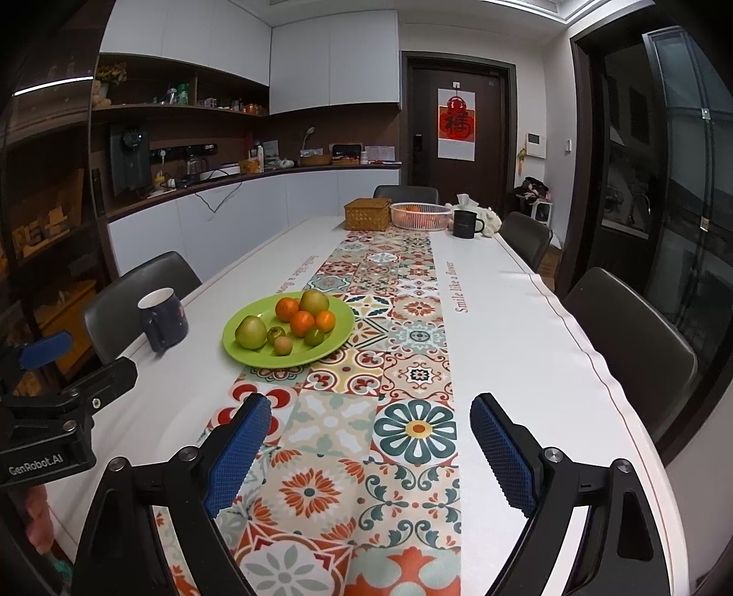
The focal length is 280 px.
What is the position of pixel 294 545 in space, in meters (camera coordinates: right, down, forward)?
(-0.064, 0.194, 0.174)

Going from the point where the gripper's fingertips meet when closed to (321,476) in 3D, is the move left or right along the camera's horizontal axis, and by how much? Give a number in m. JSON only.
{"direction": "left", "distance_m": 0.049}

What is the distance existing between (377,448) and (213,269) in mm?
1374

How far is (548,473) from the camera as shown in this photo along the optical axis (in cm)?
6.3

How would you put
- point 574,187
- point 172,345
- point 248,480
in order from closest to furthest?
point 248,480, point 172,345, point 574,187

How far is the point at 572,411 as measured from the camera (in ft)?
0.942

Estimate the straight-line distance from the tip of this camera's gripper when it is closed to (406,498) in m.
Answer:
0.161

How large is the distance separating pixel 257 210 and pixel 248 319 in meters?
1.515

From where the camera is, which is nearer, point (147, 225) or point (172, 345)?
point (172, 345)

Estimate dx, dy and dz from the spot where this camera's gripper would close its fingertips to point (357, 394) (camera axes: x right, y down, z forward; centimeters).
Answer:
(-1.7, 6.0, 20.8)

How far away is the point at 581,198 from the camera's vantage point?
1.385 m

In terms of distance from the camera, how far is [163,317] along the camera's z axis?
1.255 feet

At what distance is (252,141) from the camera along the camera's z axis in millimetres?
1945

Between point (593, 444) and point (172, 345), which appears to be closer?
point (593, 444)

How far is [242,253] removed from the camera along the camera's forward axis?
1.539 m

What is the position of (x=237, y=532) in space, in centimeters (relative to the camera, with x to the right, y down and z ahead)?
(-11.9, 19.3, 17.6)

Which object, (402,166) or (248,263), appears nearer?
(248,263)

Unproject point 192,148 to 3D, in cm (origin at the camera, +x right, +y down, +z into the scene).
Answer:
(-115.0, -108.0, 131.3)

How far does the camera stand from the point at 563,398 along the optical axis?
30.9cm

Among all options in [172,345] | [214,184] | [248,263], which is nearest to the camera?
[172,345]

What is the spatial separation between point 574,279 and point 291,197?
224.7 centimetres

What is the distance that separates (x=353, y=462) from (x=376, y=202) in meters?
1.018

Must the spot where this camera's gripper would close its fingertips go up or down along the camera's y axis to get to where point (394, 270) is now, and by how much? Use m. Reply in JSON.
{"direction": "up", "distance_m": 0.145}

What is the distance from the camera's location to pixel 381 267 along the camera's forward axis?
69.7cm

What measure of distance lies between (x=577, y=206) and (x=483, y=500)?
1.997m

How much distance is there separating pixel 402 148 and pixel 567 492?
2377mm

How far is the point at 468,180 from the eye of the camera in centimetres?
219.2
